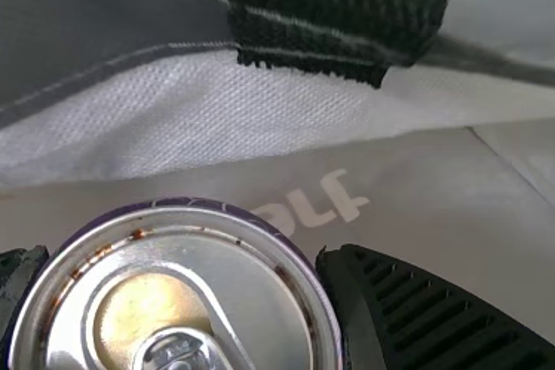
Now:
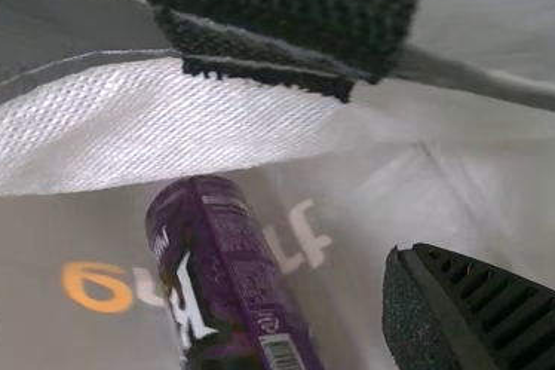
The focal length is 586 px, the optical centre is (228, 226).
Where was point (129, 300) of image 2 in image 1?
hidden
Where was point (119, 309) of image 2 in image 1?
hidden
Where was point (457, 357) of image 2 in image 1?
on the gripper
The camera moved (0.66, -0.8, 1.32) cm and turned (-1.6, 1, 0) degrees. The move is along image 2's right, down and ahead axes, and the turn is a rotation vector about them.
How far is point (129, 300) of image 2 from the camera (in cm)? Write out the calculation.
In image 1: hidden, so can't triangulate
Depth by eye ≈ 29.2 cm
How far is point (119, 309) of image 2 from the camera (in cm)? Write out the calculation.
In image 1: hidden, so can't triangulate
Depth by eye ≈ 28.6 cm
